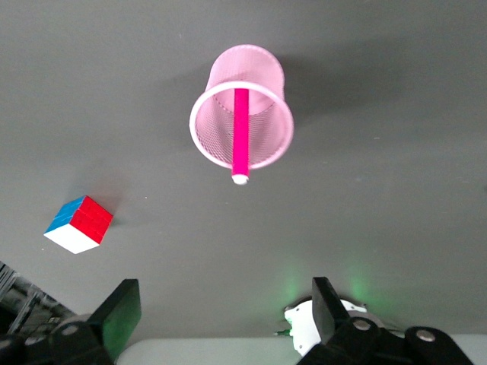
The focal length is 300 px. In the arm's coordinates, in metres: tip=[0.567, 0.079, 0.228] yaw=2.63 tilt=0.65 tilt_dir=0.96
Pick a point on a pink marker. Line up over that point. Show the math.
Pink marker: pixel (240, 171)
Going straight down, the gripper lands at: (245, 150)
Offset right in the image ≈ -0.003 m
Offset up in the image ≈ -0.012 m
Image right, in the arm's axes = (cos(yaw), sin(yaw)) = (cos(2.63), sin(2.63)) = (-0.872, 0.490)
Image up, in the arm's axes = (-sin(yaw), cos(yaw)) = (-0.490, -0.872)
Move = offset right × image right + offset up × image up = -0.003 × (-0.872, 0.490) + (-0.012) × (-0.490, -0.872) = (0.008, 0.009) m
Goal = tip + move = (0.567, 0.079) + (0.008, 0.009) = (0.575, 0.088) m
Length of the move = √(0.008² + 0.009²) = 0.012 m
Already lined up (within 0.02 m)? 0.012 < 0.02, so yes
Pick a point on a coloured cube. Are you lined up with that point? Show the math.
Coloured cube: pixel (78, 227)
Going straight down, the gripper lands at: (245, 150)
Offset right in the image ≈ -0.256 m
Offset up in the image ≈ -0.182 m
Image right, in the arm's axes = (cos(yaw), sin(yaw)) = (cos(2.63), sin(2.63)) = (-0.872, 0.490)
Image up, in the arm's axes = (-sin(yaw), cos(yaw)) = (-0.490, -0.872)
Move = offset right × image right + offset up × image up = -0.256 × (-0.872, 0.490) + (-0.182) × (-0.490, -0.872) = (0.312, 0.033) m
Goal = tip + move = (0.567, 0.079) + (0.312, 0.033) = (0.879, 0.112) m
Length of the move = √(0.312² + 0.033²) = 0.314 m
Lined up (within 0.02 m)? 0.314 ≥ 0.02, so no
